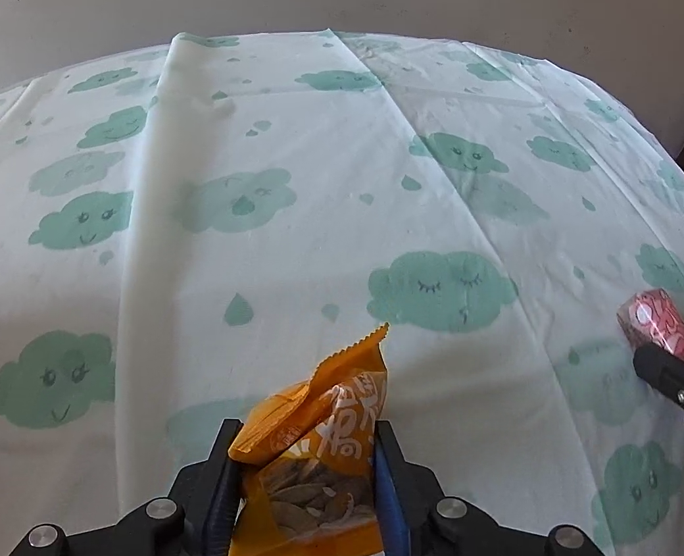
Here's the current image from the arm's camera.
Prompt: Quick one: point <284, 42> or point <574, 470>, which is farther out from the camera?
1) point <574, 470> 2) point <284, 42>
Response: 2)

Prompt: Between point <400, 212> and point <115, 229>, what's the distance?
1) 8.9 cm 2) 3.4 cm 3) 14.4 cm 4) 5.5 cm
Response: 3)

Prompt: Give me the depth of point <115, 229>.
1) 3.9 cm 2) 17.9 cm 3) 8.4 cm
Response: 2)

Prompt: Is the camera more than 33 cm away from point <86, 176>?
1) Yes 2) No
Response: 2)

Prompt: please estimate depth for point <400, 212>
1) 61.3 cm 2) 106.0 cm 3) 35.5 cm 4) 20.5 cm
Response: 4)

